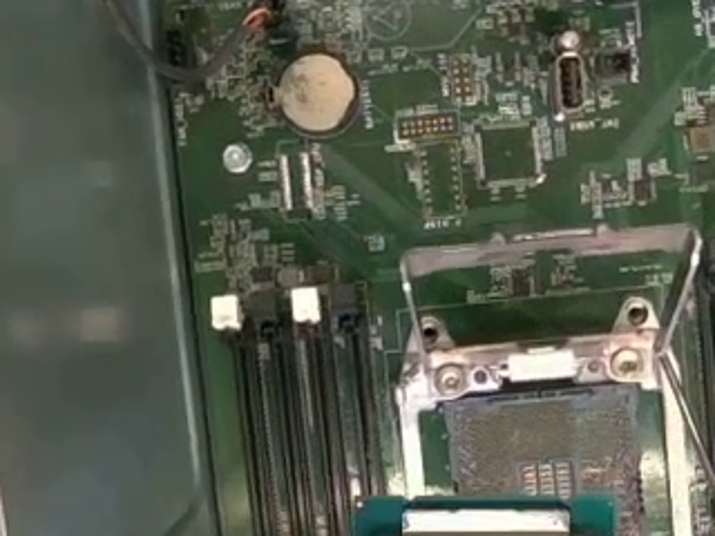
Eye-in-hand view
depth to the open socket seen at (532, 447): 0.235 meters
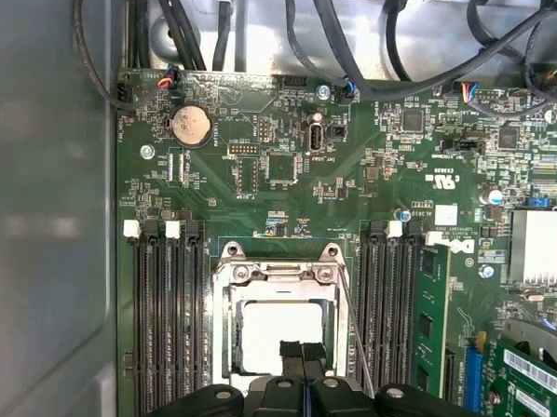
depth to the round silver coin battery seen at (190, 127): 0.197 meters
